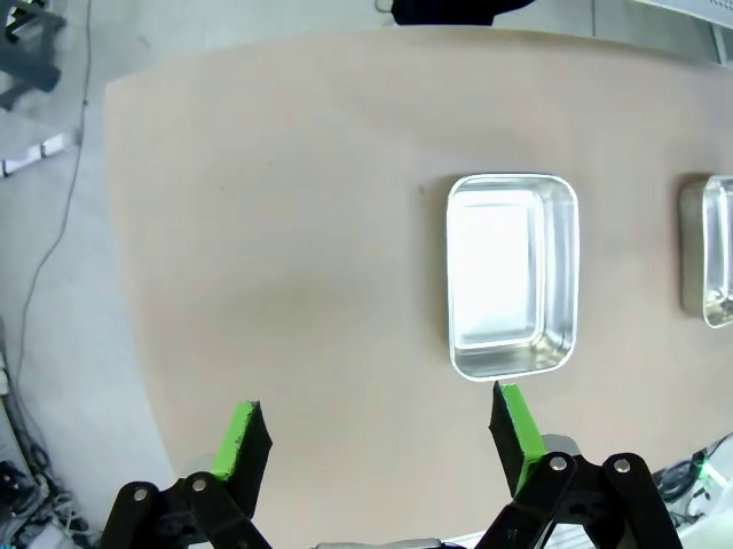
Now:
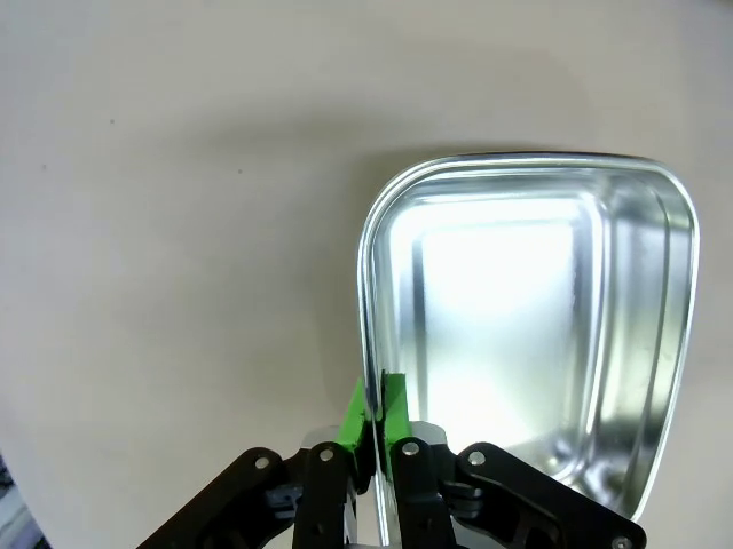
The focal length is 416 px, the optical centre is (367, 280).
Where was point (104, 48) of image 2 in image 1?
[258, 126]
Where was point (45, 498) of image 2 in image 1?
[188, 426]
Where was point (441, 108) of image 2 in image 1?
[434, 153]
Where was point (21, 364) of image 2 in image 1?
[192, 316]
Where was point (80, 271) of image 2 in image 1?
[251, 247]
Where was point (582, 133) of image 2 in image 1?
[501, 156]
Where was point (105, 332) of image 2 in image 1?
[267, 280]
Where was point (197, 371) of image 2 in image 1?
[325, 294]
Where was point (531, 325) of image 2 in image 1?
[489, 248]
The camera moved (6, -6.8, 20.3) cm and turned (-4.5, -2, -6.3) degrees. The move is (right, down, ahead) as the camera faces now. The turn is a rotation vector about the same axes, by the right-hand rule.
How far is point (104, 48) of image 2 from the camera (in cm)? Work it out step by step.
In image 1: (258, 126)
Lens distortion: too large to triangulate
Depth by eye ≈ 15.6 cm
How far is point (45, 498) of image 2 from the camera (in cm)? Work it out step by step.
In image 1: (188, 426)
Lens distortion: too large to triangulate
Depth by eye ≈ 22.7 cm
